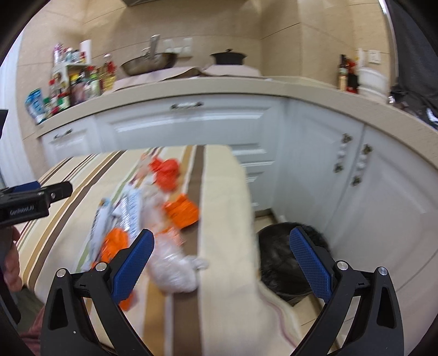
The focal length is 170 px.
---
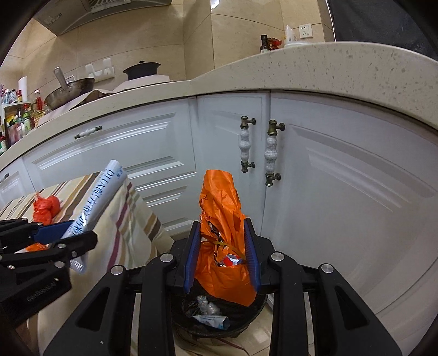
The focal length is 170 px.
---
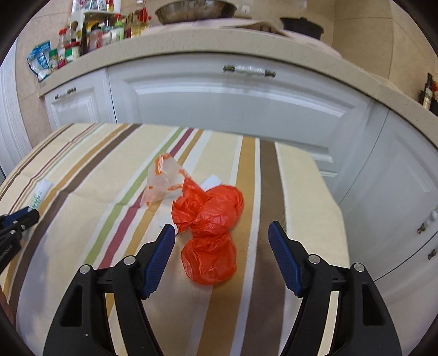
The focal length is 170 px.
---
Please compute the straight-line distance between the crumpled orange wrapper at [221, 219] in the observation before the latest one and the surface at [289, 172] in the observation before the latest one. 203 mm.
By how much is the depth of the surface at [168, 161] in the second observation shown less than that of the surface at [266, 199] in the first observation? 276 mm.
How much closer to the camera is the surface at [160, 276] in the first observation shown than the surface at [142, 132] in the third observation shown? 160 mm.
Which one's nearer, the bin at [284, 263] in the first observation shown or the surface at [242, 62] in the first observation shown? The bin at [284, 263] in the first observation shown.
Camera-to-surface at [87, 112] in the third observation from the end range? 470 mm.
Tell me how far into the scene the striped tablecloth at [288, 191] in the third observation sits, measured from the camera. 205 mm.
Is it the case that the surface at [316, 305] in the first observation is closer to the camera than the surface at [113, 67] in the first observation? Yes.
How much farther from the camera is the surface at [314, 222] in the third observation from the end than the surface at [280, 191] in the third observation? 350 mm.
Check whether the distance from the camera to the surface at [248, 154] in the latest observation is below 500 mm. Yes.
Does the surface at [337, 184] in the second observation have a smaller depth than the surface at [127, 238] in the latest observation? No.
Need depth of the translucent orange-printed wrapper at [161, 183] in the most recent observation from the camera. 151 mm.
